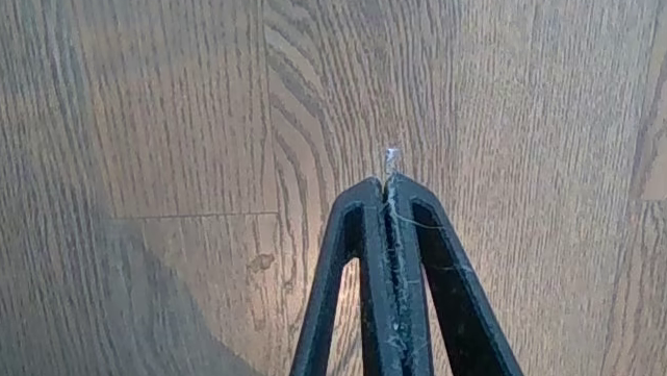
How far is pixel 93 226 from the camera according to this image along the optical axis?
1.597 ft

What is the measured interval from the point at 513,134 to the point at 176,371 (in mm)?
316

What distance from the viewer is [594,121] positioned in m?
0.452

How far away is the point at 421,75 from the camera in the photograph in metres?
0.444

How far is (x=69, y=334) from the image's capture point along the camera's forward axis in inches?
20.48

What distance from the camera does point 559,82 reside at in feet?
1.456

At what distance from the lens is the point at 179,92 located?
0.451 m

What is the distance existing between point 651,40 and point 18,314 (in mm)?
493

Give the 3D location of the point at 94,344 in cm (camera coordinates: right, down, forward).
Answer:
(-19.0, 12.3, 52.3)

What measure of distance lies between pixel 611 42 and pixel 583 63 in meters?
0.021

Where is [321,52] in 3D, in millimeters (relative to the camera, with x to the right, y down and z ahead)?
(-9, -87, 440)

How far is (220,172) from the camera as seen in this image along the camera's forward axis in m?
0.470

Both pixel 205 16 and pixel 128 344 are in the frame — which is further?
pixel 128 344

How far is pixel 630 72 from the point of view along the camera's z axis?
440mm

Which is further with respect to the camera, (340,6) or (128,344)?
(128,344)

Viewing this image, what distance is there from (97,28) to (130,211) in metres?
0.128

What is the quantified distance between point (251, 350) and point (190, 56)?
22.8 cm

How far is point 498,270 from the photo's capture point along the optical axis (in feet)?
1.611

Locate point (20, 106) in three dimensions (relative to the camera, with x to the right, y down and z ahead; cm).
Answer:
(-21.3, -5.5, 45.7)

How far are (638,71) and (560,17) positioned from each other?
6.4 cm
